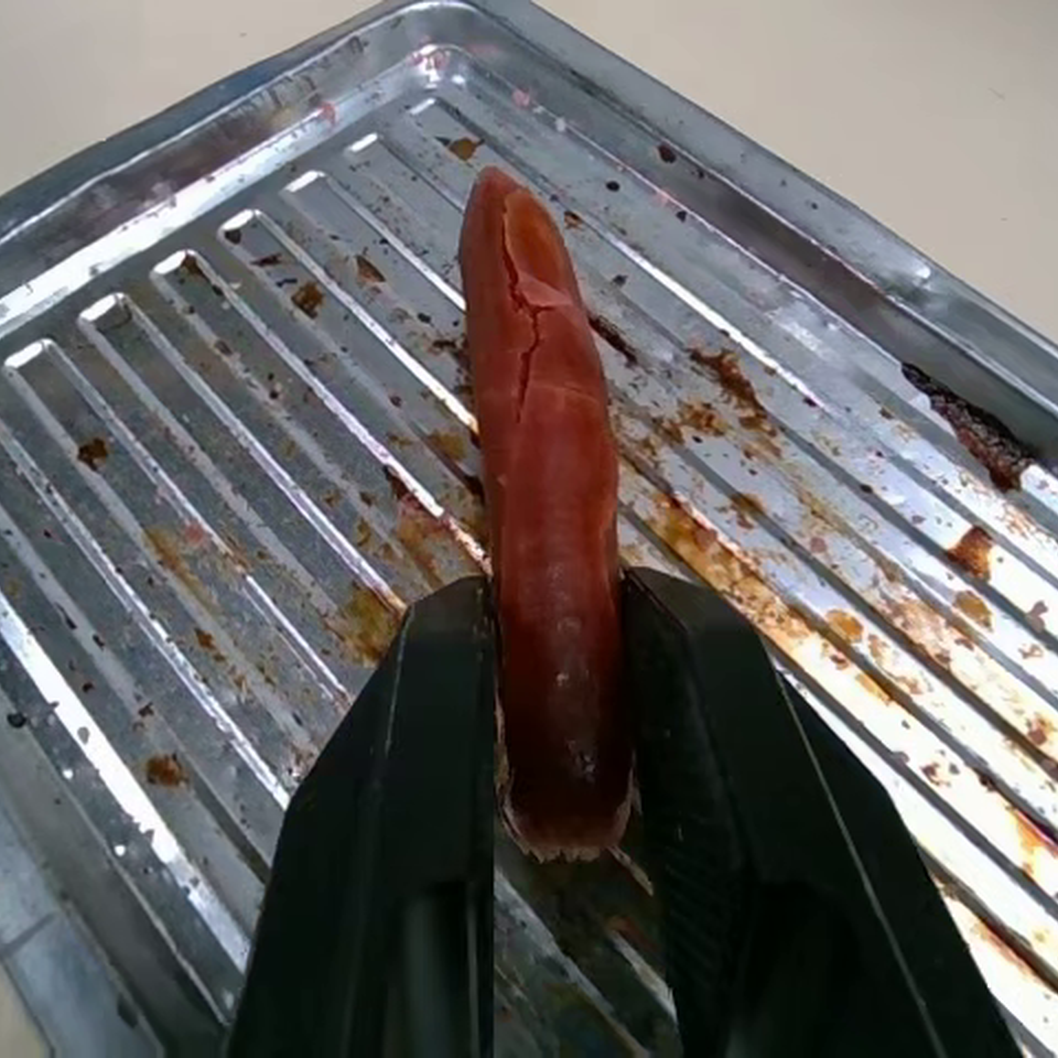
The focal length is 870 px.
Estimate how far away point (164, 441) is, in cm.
13.6
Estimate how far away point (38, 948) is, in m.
0.101
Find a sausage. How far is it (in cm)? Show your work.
Location: (541, 463)
Opposite edges: (488, 516), (616, 506)
Span in pixels = √((616 - 488)² + (516 - 506)²) = 128 px
Real span ≈ 1.5 cm
Distance = focal length · real span / span in pixels = 870 · 1.5 / 128 = 10.2 cm
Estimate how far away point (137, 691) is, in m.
0.118
